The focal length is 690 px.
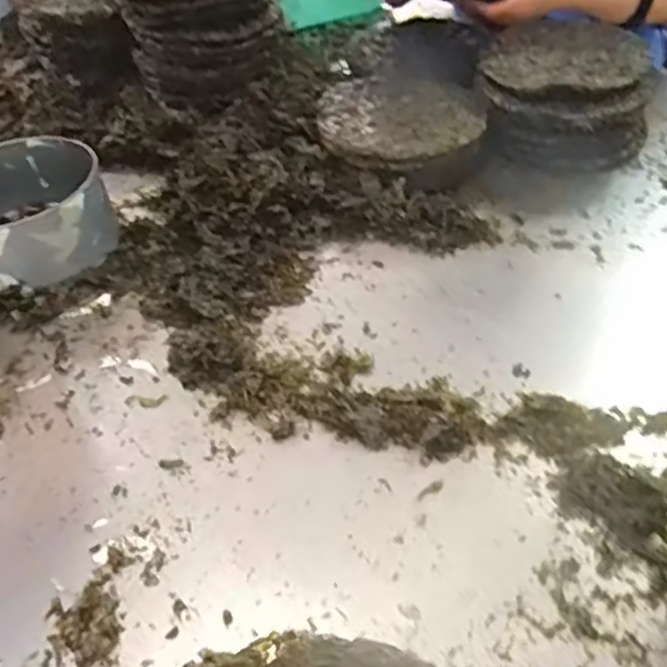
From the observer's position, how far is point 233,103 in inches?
36.37

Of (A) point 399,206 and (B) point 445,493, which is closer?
(B) point 445,493

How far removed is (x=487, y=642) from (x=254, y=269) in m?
0.443

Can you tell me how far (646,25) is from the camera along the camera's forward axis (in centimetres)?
104.5

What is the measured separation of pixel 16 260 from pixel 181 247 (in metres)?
0.170

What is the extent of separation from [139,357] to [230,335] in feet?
0.299

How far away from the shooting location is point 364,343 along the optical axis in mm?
666

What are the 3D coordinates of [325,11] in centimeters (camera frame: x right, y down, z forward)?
(-1.4, -57.1, 123.8)

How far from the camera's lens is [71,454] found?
590 millimetres

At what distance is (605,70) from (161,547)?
2.417 ft

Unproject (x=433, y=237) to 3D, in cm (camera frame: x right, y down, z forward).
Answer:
(11.1, -10.5, 76.6)

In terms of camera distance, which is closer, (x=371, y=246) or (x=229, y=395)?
(x=229, y=395)

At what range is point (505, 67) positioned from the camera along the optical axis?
868 mm

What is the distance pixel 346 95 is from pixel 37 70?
0.506 metres

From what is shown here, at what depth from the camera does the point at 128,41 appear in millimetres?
968

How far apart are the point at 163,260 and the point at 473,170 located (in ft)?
1.323

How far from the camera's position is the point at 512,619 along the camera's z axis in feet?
1.543

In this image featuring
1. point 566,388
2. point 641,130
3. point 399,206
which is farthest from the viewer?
point 641,130

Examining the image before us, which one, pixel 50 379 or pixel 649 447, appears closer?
pixel 649 447

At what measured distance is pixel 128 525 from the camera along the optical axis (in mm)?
538

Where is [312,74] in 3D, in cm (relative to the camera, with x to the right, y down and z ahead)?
(-3.2, -38.8, 104.6)

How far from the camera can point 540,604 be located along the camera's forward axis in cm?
47.6

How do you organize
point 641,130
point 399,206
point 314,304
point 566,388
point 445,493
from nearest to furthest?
1. point 445,493
2. point 566,388
3. point 314,304
4. point 399,206
5. point 641,130
